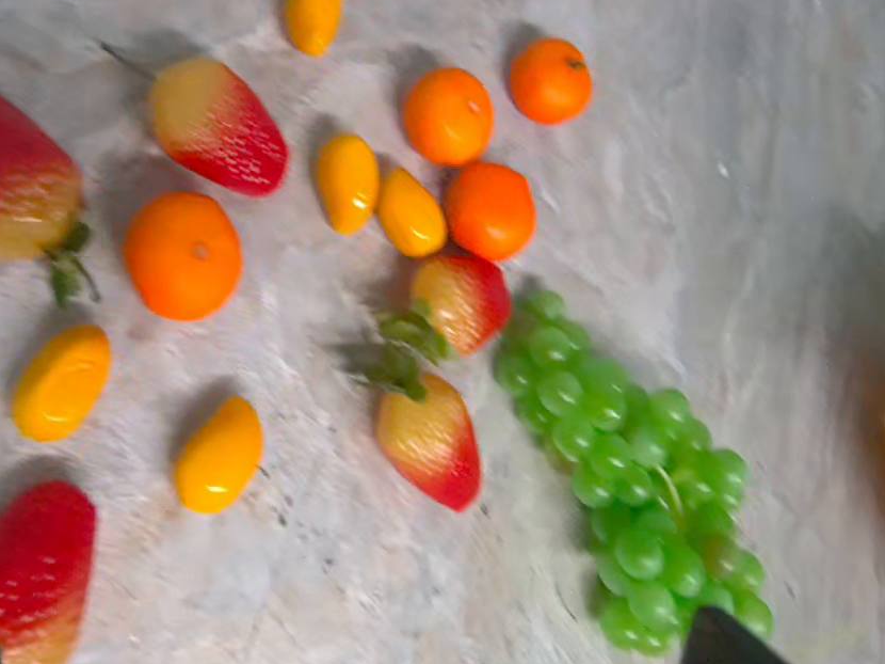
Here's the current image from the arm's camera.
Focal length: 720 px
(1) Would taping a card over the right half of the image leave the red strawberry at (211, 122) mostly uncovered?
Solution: yes
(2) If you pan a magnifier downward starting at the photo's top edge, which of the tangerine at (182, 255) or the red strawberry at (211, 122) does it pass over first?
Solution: the red strawberry
